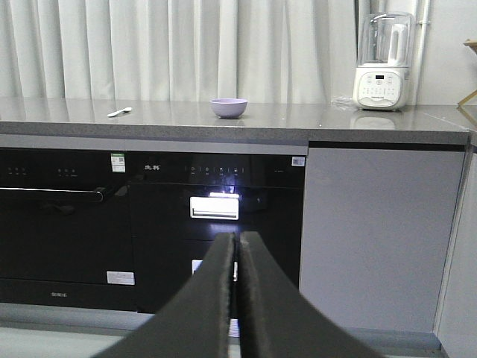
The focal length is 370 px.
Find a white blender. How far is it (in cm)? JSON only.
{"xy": [386, 36], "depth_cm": 145.7}
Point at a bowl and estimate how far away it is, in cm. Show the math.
Location: (229, 108)
Edges: (212, 108), (244, 108)
Span in pixels = 244 - 212 = 32 px
Actual span ~ 11.1 cm
Depth = focal length * actual span / span in pixels = 370 * 11.1 / 32 = 128.3 cm
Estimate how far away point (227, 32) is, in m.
1.660
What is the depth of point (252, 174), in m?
1.195
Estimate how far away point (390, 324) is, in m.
1.311
